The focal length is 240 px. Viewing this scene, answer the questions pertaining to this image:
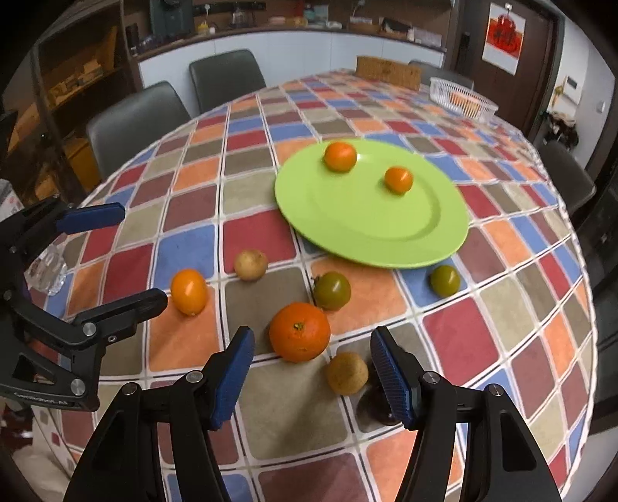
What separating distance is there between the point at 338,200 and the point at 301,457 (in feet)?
0.78

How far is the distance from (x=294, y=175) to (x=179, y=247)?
0.479ft

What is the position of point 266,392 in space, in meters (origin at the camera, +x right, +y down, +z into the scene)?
(-0.032, 0.088, 0.146)

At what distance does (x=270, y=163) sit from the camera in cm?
29.9

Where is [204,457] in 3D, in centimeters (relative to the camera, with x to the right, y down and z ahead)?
(-2.8, 5.0, 4.2)

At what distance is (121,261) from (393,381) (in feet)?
0.93

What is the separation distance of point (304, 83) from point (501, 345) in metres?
0.82

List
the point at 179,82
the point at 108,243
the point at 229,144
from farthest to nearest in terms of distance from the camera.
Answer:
1. the point at 179,82
2. the point at 229,144
3. the point at 108,243

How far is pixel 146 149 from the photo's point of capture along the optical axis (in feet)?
1.21

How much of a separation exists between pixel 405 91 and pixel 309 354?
2.899 ft

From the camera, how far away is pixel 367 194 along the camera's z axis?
0.26 meters

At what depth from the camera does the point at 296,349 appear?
141 millimetres

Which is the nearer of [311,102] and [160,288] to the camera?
[160,288]

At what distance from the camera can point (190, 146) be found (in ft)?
1.15

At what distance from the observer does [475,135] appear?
0.43 m

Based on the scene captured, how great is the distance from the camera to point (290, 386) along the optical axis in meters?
0.15

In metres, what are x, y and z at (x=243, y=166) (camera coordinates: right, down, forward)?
(-0.094, -0.136, 0.296)

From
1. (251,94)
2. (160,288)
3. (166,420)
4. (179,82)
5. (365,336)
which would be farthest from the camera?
(179,82)

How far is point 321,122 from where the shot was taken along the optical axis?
1.264 feet

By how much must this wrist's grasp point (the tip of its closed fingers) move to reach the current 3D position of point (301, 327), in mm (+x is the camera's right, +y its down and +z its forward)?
(-8, 1, 14)

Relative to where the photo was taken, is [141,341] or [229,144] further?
[229,144]

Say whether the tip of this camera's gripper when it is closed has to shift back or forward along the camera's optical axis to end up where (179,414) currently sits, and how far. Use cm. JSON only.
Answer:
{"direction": "back", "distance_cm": 7.4}

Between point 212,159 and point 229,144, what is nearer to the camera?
point 212,159

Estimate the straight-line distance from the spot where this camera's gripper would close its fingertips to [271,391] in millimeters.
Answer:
61

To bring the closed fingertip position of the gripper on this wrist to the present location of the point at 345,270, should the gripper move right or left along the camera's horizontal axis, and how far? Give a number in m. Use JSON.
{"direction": "right", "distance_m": 0.027}

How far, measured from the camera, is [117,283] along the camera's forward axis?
0.626 ft

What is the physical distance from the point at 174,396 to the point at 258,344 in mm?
105
